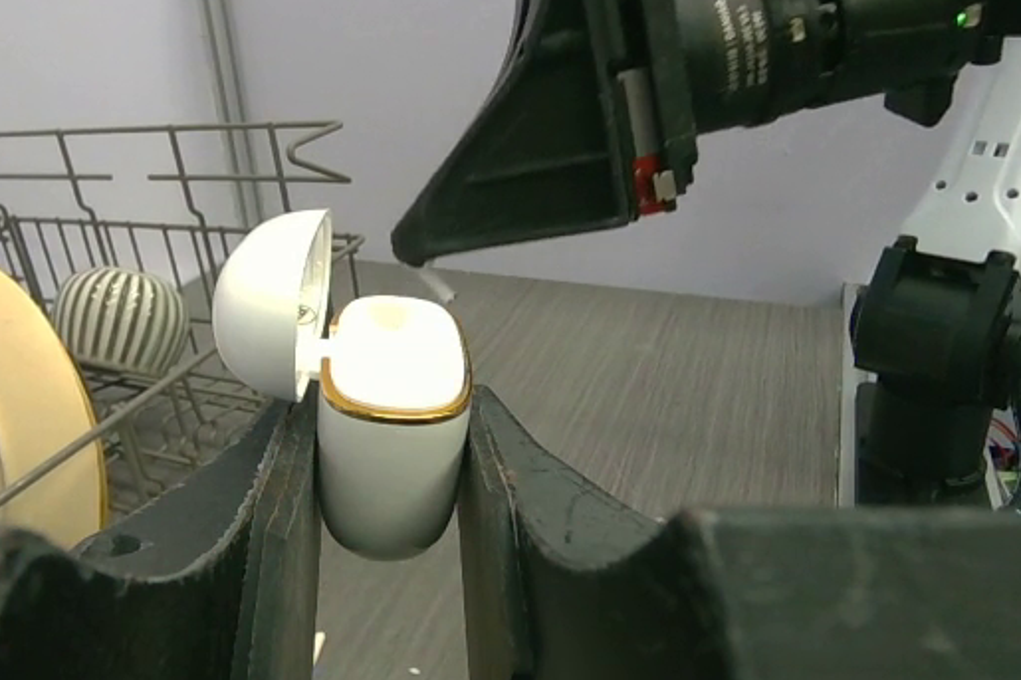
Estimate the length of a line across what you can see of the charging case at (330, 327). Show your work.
True size ~ 5.7 cm
Endpoints: (264, 222), (450, 515)
Apparent size = sqrt((450 - 264)**2 + (515 - 222)**2) = 347 px
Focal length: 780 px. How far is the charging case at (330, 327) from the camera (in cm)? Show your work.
Depth = focal length * true size / apparent size = 780 * 5.7 / 347 = 12.8 cm
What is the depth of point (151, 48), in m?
0.894
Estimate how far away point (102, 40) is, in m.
0.834
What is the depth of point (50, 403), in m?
0.344
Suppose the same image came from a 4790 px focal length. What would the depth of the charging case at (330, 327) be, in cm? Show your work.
Depth = focal length * true size / apparent size = 4790 * 5.7 / 347 = 78.7 cm
